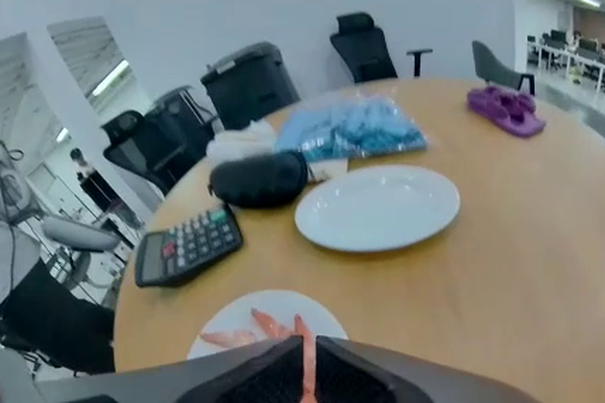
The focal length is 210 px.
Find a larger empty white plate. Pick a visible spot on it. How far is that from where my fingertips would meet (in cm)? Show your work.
Where the fingertips would meet: pixel (300, 331), depth ≈ 10.7 cm
Larger empty white plate: pixel (377, 212), depth ≈ 22.2 cm
Ahead = object depth - fingertip depth = 22.2 - 10.7 = 11.5 cm
Right of the fingertips ≈ 7.5 cm
Down from the fingertips ≈ -7.4 cm
Distance = √(ahead² + right² + down²) = √(11.5² + 7.5² + (-7.4)²) = 15.6 cm
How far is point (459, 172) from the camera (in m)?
0.229
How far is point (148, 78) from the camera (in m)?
1.491
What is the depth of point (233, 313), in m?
0.181
